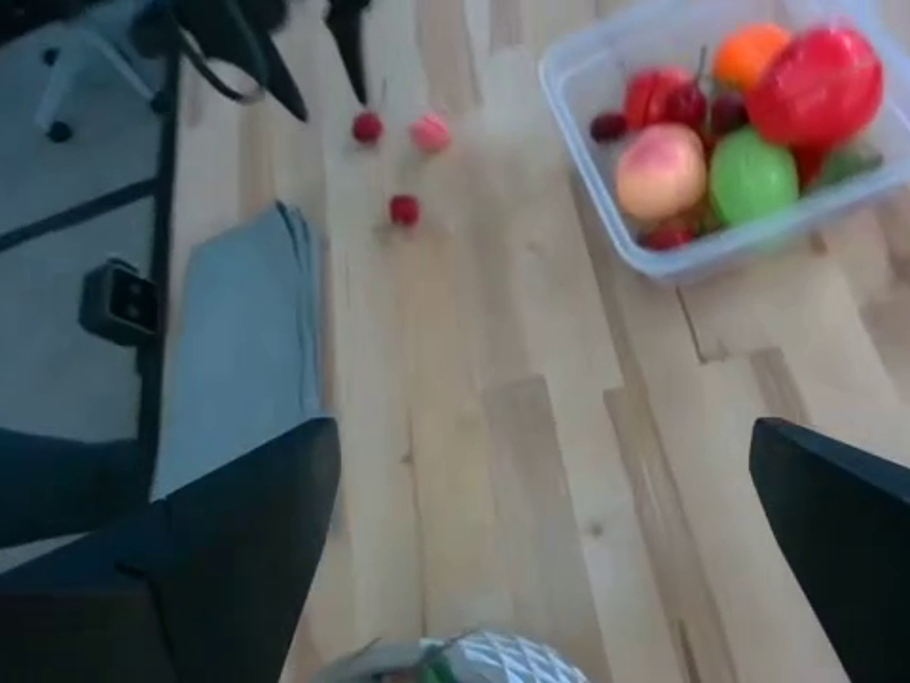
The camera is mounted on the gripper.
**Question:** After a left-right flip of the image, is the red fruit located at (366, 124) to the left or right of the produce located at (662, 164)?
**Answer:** right

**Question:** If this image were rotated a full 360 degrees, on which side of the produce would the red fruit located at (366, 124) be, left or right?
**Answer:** left

